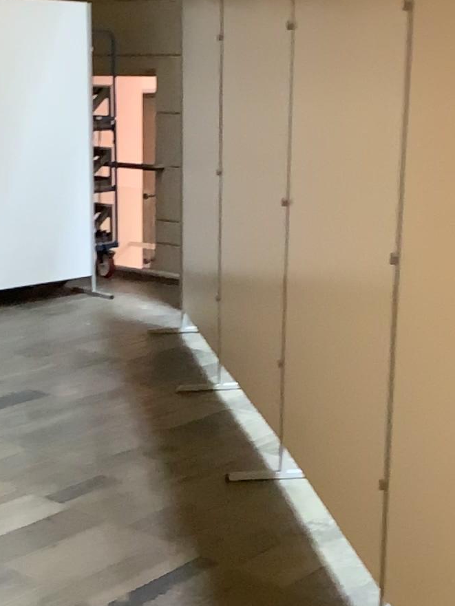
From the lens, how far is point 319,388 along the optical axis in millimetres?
3505

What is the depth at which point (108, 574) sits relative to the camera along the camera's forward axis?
3303 millimetres

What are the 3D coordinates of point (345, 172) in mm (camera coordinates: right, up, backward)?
(338, 374, -3179)

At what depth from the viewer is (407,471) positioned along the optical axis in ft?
8.89

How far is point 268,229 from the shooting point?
422cm

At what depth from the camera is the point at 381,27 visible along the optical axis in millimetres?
2835

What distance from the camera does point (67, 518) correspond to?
373 centimetres

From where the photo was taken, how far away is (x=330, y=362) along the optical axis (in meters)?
3.38

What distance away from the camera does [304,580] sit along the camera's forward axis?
10.8 ft

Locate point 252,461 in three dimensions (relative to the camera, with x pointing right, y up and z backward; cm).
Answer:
(10, -63, -433)

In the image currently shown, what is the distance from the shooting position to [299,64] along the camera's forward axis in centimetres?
369
